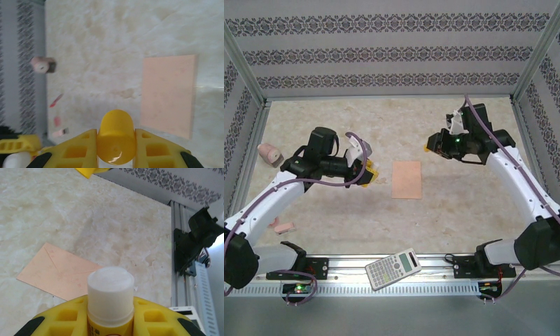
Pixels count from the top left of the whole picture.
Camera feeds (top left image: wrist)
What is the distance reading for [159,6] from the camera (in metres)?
0.293

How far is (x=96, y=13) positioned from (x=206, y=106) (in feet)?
1.272

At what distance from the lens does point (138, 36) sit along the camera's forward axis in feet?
1.088

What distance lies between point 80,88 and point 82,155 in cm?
45.2

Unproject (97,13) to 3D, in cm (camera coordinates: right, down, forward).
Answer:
(-4.7, -22.4, 42.8)

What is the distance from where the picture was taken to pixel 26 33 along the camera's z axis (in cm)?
69.8

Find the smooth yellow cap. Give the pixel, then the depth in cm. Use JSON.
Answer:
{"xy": [116, 136], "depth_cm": 7.7}

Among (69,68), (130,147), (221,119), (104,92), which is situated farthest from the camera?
(69,68)

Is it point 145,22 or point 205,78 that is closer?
point 205,78

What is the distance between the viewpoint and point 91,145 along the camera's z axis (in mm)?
71

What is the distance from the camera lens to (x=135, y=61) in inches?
13.37

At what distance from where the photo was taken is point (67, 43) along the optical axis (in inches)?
21.87

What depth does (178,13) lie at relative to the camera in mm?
268

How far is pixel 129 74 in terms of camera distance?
353 millimetres

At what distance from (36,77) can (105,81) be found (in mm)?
508

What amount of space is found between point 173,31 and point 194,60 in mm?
74

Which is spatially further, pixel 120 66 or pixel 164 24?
pixel 120 66

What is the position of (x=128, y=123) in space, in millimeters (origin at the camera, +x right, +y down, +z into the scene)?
(10, 24, 87)
